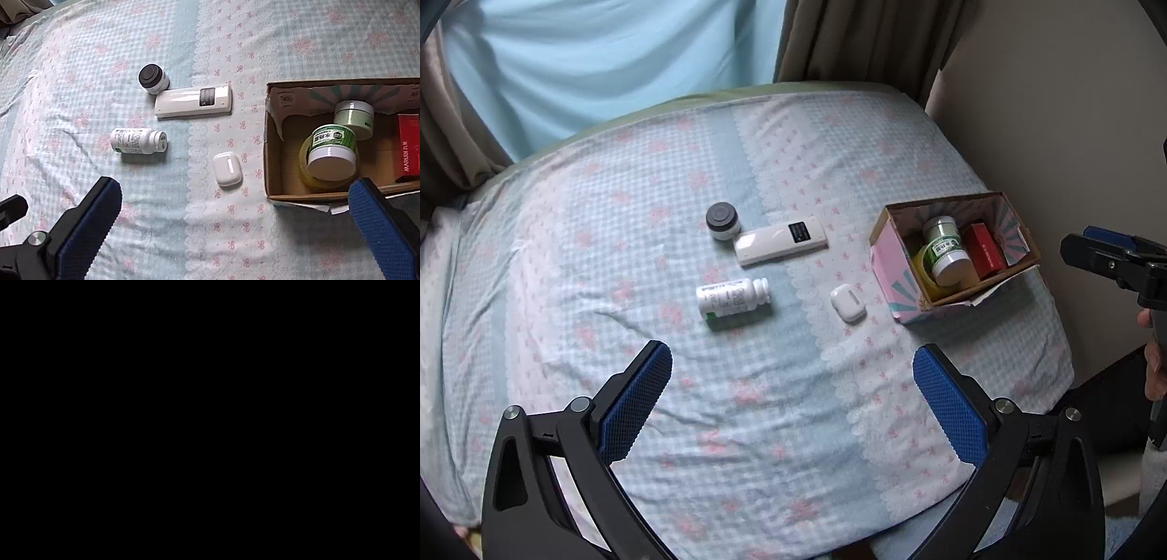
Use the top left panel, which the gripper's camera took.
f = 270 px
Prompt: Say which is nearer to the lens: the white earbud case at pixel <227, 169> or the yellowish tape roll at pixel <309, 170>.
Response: The yellowish tape roll sits closer.

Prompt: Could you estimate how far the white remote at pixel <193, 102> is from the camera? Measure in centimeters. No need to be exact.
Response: Estimated at 51 centimeters.

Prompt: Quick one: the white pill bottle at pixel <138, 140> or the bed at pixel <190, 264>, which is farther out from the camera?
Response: The white pill bottle lies farther out.

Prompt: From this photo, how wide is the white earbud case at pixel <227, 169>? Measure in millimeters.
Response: Looks like 46 millimeters.

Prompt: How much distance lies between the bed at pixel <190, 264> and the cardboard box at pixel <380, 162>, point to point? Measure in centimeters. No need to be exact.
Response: 36 centimeters or so.

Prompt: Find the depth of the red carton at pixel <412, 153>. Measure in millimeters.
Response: Roughly 349 millimeters from the viewpoint.

